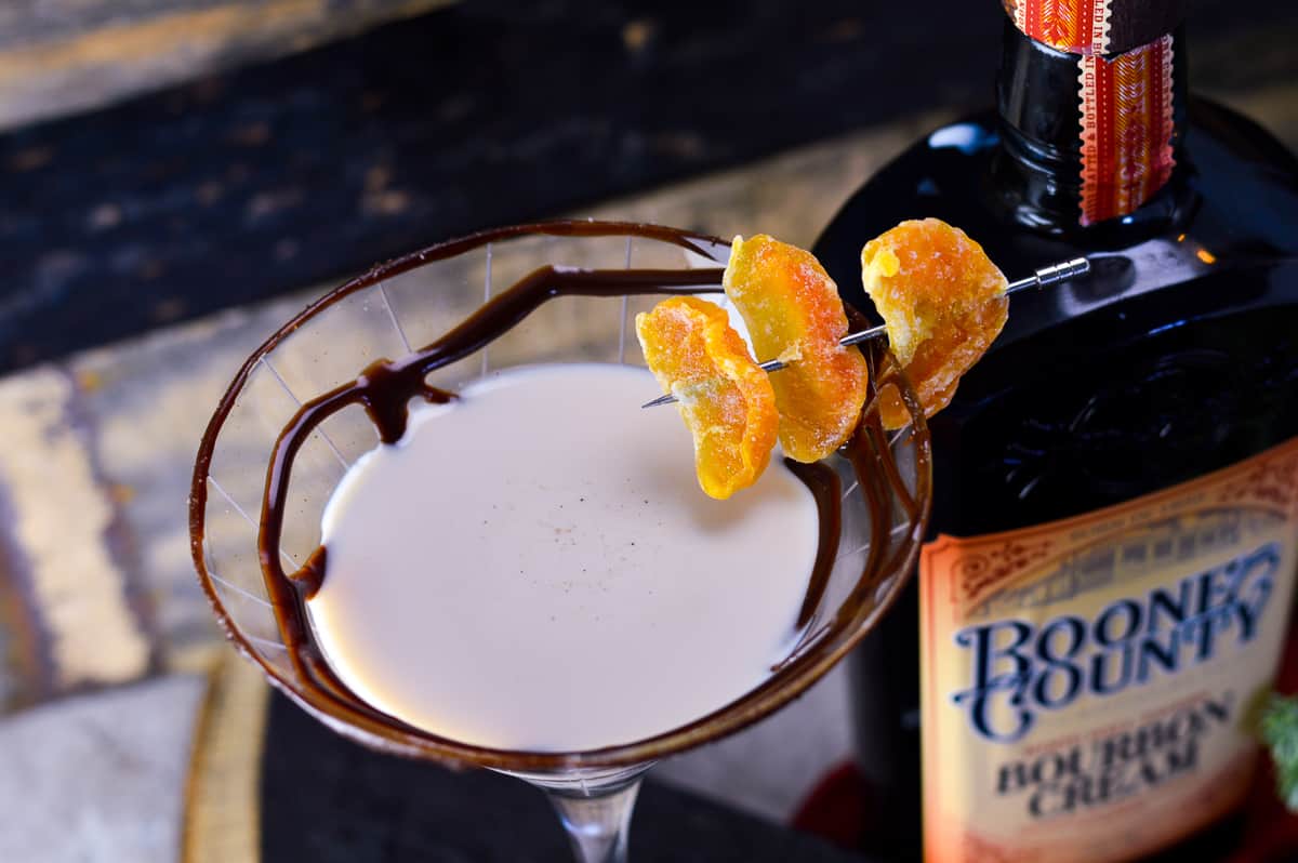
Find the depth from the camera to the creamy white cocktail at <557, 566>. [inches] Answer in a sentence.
The creamy white cocktail at <557, 566> sits 13.7in from the camera.
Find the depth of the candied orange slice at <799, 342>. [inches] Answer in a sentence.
The candied orange slice at <799, 342> sits 13.2in from the camera.
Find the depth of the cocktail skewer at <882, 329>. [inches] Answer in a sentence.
The cocktail skewer at <882, 329> sits 13.5in from the camera.
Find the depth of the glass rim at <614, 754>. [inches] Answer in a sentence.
The glass rim at <614, 754> sits 12.4in from the camera.
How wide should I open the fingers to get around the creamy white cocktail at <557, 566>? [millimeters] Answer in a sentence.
To grasp the creamy white cocktail at <557, 566>, the gripper must open about 75mm.
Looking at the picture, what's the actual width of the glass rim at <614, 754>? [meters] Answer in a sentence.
The glass rim at <614, 754> is roughly 0.101m across.
